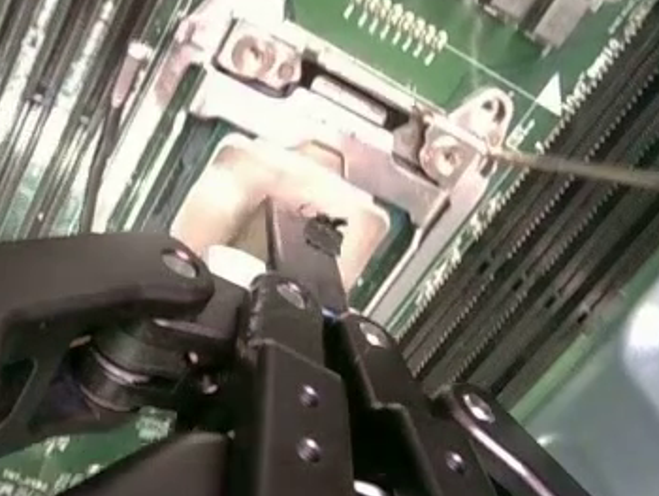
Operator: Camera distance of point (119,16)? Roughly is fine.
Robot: 14 cm
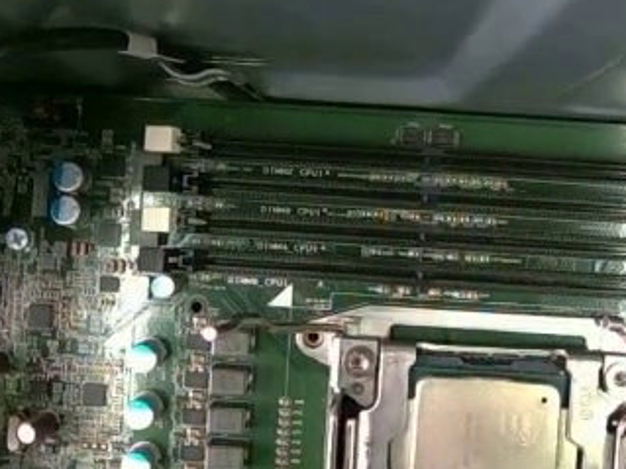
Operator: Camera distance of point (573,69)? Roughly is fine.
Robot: 15 cm
